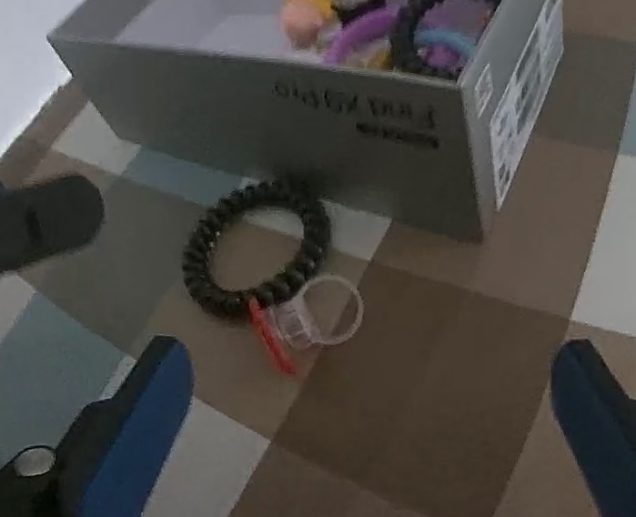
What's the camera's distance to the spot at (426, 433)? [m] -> I'd estimate 0.139 meters.
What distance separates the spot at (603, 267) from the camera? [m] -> It's 0.145 meters away.
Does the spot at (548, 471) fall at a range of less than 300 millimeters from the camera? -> Yep.
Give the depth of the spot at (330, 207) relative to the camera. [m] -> Maybe 0.189 meters.
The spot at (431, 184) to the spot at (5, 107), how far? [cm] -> About 103.1 centimeters apart.
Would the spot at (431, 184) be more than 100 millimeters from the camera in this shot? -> Yep.
